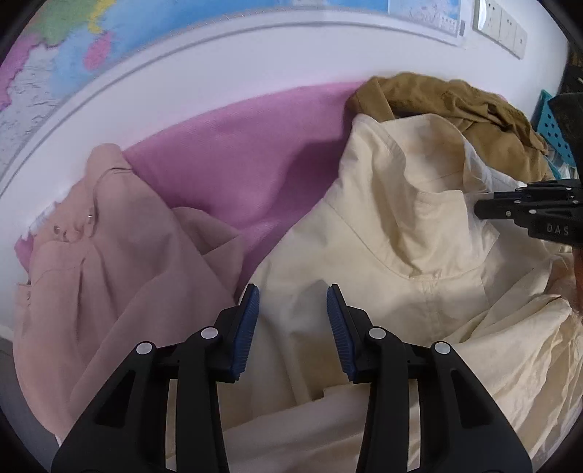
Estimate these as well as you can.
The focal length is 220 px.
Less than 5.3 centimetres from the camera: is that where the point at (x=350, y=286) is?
no

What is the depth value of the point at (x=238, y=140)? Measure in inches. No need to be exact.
roughly 8 inches

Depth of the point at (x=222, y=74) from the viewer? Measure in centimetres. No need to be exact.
roughly 16 centimetres

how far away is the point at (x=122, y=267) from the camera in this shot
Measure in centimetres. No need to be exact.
roughly 13 centimetres

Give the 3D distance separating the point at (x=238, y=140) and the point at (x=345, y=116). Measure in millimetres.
roughly 119 millimetres

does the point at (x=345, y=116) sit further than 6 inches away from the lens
yes

